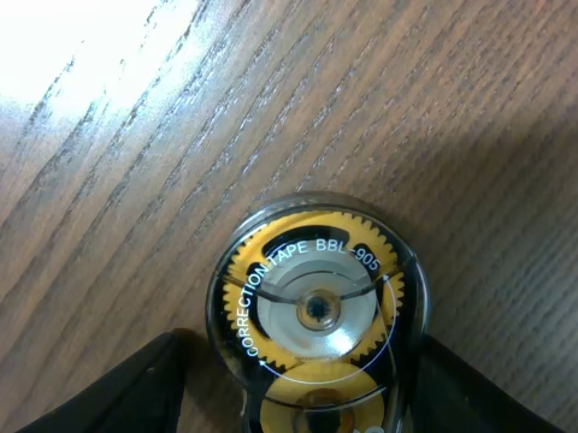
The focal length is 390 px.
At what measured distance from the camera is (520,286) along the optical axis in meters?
0.098

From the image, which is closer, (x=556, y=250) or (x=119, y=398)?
(x=119, y=398)

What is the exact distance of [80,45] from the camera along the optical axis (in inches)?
3.19

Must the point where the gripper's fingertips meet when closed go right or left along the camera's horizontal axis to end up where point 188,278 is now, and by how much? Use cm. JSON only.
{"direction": "left", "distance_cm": 2.4}

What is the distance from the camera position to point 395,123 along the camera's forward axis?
0.087 metres

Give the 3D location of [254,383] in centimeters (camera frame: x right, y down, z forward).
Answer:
(-0.8, 3.7, 8.7)

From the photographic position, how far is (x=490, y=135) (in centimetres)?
8.9

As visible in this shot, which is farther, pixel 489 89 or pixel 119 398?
pixel 489 89

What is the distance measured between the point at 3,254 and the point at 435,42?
0.356 feet

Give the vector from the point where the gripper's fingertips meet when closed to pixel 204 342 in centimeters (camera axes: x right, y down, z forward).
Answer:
(-2.1, -0.2, 0.3)

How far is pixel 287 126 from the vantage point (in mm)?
87

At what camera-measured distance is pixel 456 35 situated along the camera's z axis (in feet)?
0.274

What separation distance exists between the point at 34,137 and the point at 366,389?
91mm

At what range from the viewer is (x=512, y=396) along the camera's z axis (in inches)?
4.14

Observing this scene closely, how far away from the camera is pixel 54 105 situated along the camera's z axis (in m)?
0.084

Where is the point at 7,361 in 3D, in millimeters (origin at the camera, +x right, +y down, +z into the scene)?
(-70, 36, 97)

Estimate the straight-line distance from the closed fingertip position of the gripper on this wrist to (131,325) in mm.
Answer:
39

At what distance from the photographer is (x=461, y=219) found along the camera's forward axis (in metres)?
0.093

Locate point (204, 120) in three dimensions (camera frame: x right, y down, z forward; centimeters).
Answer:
(-1.8, -2.1, 8.6)

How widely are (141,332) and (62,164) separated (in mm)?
44

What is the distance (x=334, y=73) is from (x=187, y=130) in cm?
3.4

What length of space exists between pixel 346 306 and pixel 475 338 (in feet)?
0.137

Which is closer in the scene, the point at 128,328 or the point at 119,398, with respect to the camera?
the point at 119,398

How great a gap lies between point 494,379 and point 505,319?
0.018 metres
